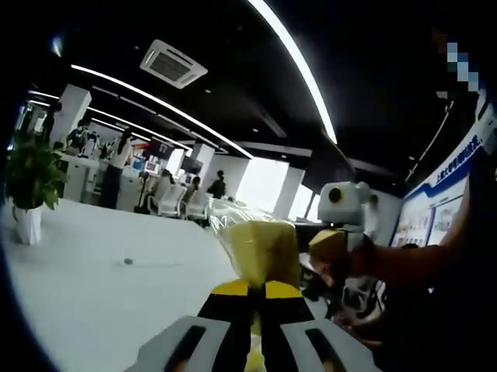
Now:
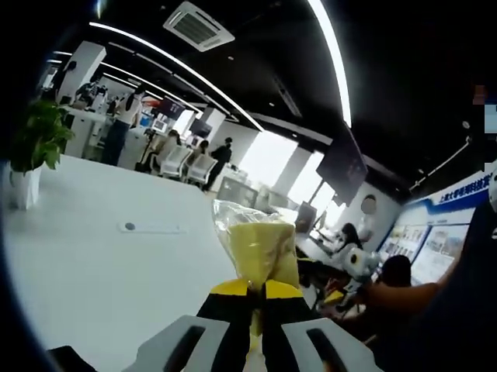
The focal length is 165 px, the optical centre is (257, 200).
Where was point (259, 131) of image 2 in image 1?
[249, 159]
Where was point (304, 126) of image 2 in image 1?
[291, 145]
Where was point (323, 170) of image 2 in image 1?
[308, 181]
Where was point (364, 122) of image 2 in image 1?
[345, 127]
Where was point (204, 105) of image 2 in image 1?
[192, 142]
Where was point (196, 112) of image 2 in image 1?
[185, 150]
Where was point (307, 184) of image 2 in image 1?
[302, 201]
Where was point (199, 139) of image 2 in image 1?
[192, 176]
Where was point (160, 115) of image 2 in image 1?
[151, 156]
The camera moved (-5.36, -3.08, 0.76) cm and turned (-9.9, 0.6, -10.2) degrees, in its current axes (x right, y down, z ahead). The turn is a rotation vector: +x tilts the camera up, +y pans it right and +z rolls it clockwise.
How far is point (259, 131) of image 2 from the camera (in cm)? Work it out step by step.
Same point in image 1: (249, 159)
Lens distortion: small
With the camera's turn undone = (249, 159) rotated by (9.9, -0.6, 10.2) degrees = (257, 126)
Shift in y = 126 - 131 = -5 px, too small to triangulate
Estimated depth ≈ 537.6 cm
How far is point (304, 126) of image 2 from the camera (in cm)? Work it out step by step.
Same point in image 1: (291, 145)
Lens distortion: too large to triangulate
Estimated depth ≈ 372.7 cm
